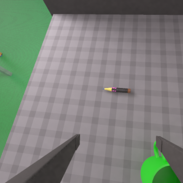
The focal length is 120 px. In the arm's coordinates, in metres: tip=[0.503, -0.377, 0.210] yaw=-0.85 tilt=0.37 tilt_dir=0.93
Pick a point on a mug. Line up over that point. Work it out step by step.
Mug: pixel (154, 166)
Going straight down, the gripper lands at: (119, 138)
Offset right in the image ≈ 0.067 m
Offset up in the image ≈ -0.048 m
Image right, in the arm's axes = (cos(yaw), sin(yaw)) = (cos(-0.85), sin(-0.85)) = (0.660, -0.751)
Image up, in the arm's axes = (-sin(yaw), cos(yaw)) = (0.751, 0.660)
Move = offset right × image right + offset up × image up = 0.067 × (0.660, -0.751) + (-0.048) × (0.751, 0.660) = (0.008, -0.082) m
Goal = tip + move = (0.503, -0.377) + (0.008, -0.082) = (0.511, -0.459) m
Distance to move = √(0.008² + (-0.082)²) = 0.082 m
Lined up to begin with (within 0.02 m)? 0.082 ≥ 0.02, so no
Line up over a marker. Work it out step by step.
Marker: pixel (118, 90)
Going straight down, the gripper lands at: (119, 138)
Offset right in the image ≈ -0.002 m
Offset up in the image ≈ 0.135 m
Image right, in the arm's axes = (cos(yaw), sin(yaw)) = (cos(-0.85), sin(-0.85)) = (0.660, -0.751)
Image up, in the arm's axes = (-sin(yaw), cos(yaw)) = (0.751, 0.660)
Move = offset right × image right + offset up × image up = -0.002 × (0.660, -0.751) + 0.135 × (0.751, 0.660) = (0.100, 0.091) m
Goal = tip + move = (0.503, -0.377) + (0.100, 0.091) = (0.603, -0.286) m
Distance to move = √(0.100² + 0.091²) = 0.135 m
Lined up to begin with (within 0.02 m)? 0.135 ≥ 0.02, so no
